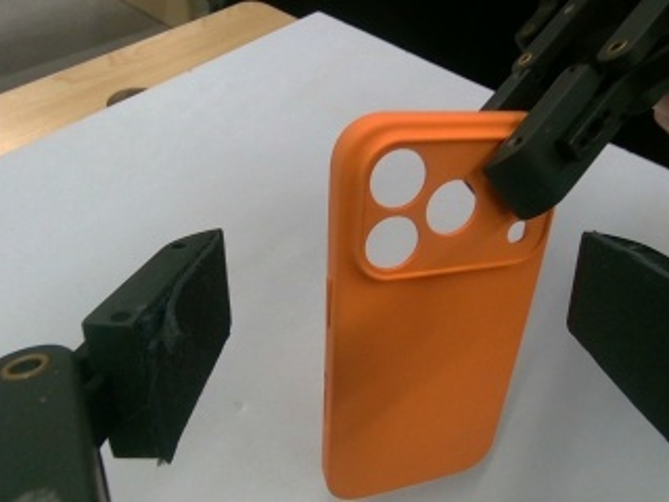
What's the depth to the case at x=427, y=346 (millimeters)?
It's roughly 152mm from the lens.
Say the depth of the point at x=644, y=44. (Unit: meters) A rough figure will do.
I'd estimate 0.11m.
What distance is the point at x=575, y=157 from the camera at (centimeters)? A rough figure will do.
Looks like 12cm.
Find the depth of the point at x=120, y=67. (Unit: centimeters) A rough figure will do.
The depth is 45cm.
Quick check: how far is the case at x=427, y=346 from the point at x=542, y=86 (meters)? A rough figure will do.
About 0.10m apart.
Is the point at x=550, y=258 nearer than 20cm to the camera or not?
no
